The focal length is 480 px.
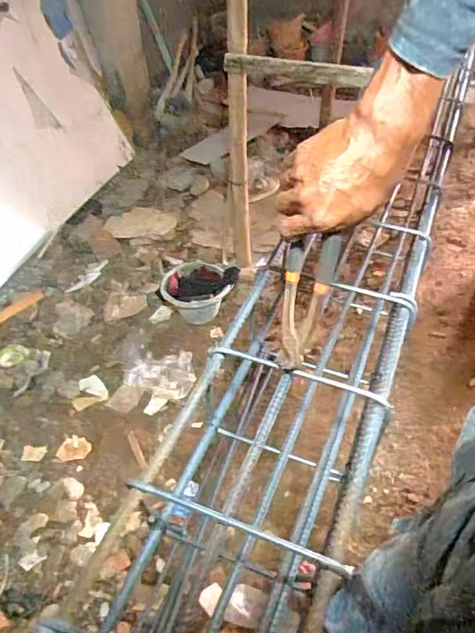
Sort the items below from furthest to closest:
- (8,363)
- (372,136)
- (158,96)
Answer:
1. (158,96)
2. (8,363)
3. (372,136)

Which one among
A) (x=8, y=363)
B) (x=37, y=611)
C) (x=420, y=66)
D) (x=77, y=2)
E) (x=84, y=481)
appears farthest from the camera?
(x=77, y=2)

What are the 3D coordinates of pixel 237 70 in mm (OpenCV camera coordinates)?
(-1, -789, 1527)

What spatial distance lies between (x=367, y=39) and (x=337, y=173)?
4.530ft

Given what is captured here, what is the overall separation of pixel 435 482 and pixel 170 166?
2222mm

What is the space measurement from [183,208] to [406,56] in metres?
2.144

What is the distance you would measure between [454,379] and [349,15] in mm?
1150

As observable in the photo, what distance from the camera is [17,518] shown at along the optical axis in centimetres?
135.2

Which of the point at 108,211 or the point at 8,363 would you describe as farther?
the point at 108,211

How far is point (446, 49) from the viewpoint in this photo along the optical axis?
1.096 feet

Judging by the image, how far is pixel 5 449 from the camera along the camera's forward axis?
1514 mm

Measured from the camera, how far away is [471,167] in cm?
231.2

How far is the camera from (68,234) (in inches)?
94.80

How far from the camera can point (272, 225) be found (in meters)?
2.235

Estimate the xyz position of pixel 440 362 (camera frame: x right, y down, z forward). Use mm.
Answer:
(667, 153, 1567)

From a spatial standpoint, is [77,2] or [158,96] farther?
[158,96]

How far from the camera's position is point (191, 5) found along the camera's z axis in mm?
2300

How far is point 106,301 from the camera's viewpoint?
1973 mm

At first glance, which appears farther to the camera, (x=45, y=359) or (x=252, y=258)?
(x=252, y=258)

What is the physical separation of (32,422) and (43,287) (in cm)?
69.8

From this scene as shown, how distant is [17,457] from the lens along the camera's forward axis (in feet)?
4.902

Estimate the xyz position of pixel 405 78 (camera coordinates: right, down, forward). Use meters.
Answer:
(0.124, -0.175, 0.351)

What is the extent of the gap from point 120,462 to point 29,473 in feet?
0.896
